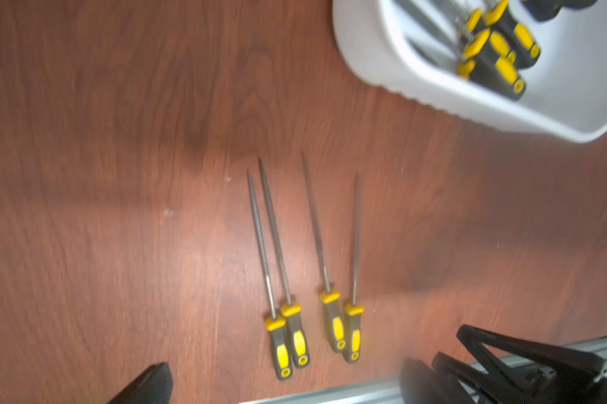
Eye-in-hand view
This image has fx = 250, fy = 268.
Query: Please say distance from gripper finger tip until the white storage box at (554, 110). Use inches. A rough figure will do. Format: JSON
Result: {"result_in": 12}
